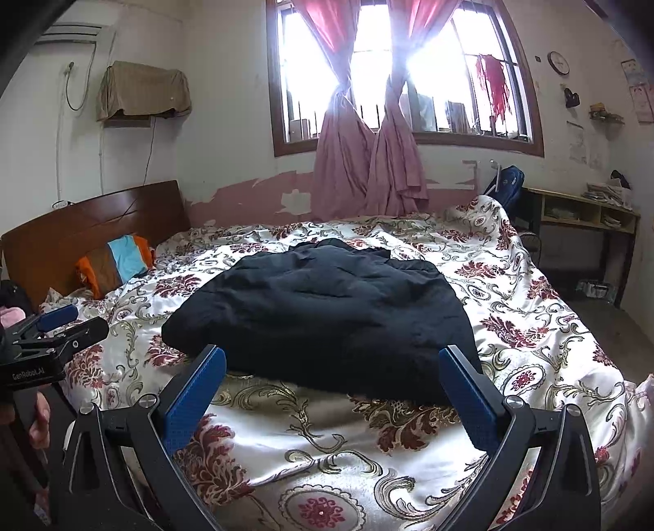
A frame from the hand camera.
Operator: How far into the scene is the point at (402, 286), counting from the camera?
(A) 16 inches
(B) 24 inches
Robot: A
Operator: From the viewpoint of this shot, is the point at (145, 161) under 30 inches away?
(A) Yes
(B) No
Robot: B
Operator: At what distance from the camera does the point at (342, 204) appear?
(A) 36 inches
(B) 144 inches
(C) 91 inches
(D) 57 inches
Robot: D
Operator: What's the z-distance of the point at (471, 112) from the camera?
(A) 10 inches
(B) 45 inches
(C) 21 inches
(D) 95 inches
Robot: B
